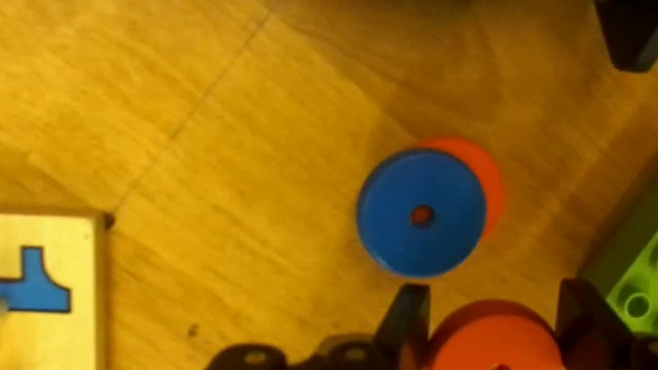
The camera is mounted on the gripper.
(1) What's the camera depth reading for the point at [625, 231]? Reply in plain English.
Solution: The camera sees the point at [625, 231] at a depth of 19.4 centimetres.
(2) the depth at the blue disc at [417, 211]? Reply in plain English.
Solution: The camera sees the blue disc at [417, 211] at a depth of 17.5 centimetres.
(3) Please tell me the depth of the point at [612, 156] as seen from the camera. Reply in plain English.
Solution: The depth of the point at [612, 156] is 19.5 centimetres.
(4) Which is further into the scene, the point at [402, 334] or the point at [489, 72]? Reply in plain English.
Solution: Of the point at [402, 334] and the point at [489, 72], the one sitting further away is the point at [489, 72].
(5) please estimate depth for the point at [105, 363]
Reply in plain English.
Solution: The z-distance from the camera to the point at [105, 363] is 19.5 centimetres.
(6) What's the camera depth reading for the point at [591, 308]? Reply in plain English.
Solution: As far as I can tell, the point at [591, 308] is 14.3 centimetres from the camera.
(7) camera to the point at [563, 107] distance pls
Reply in plain English.
Solution: The scene depth at the point at [563, 107] is 19.2 centimetres.
(8) Using depth, how far is the point at [612, 156] from the blue disc at [417, 211]? Reply in plain English.
Solution: The estimated distance from the blue disc at [417, 211] to the point at [612, 156] is 7.0 centimetres.
